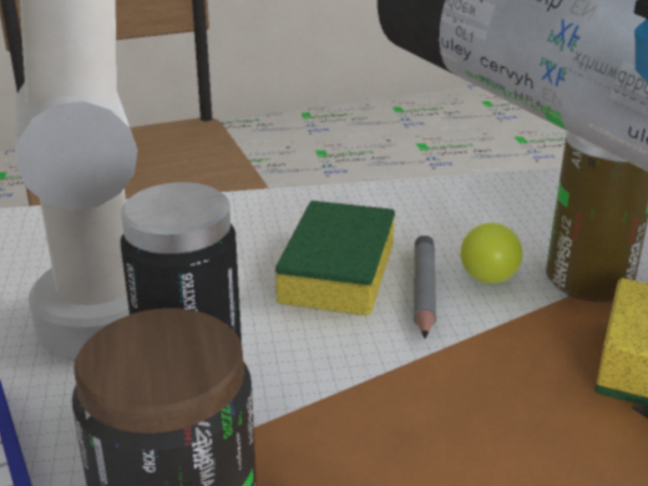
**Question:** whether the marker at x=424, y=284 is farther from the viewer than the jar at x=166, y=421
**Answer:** yep

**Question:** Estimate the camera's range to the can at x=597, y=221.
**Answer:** 61.3 cm

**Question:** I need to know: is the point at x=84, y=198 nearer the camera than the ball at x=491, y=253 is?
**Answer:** yep

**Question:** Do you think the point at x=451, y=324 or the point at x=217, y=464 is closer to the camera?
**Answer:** the point at x=217, y=464

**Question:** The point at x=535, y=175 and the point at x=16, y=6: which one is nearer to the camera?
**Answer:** the point at x=535, y=175

